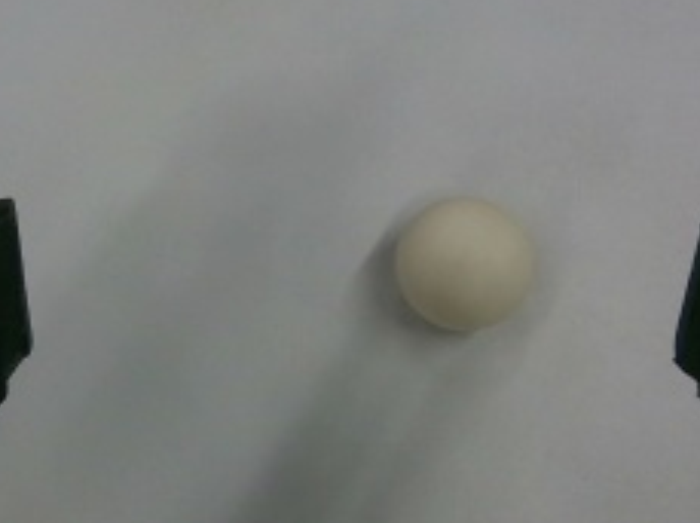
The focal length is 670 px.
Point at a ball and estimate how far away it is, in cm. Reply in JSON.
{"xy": [466, 261], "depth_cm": 18.4}
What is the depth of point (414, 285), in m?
0.193
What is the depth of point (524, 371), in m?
0.206
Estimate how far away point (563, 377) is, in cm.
20.4
